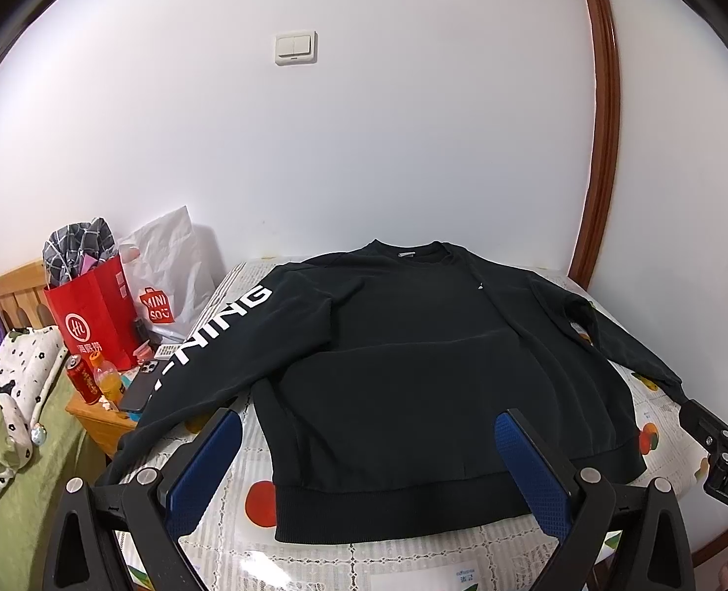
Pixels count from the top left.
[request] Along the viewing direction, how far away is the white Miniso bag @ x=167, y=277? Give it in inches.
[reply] 23.5
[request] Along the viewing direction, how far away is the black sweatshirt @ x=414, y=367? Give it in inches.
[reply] 15.3
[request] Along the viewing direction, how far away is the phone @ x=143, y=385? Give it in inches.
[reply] 18.3
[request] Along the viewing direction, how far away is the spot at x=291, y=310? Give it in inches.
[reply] 18.8
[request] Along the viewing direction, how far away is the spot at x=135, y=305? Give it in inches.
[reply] 24.4
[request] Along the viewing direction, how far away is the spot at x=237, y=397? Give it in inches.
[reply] 13.7
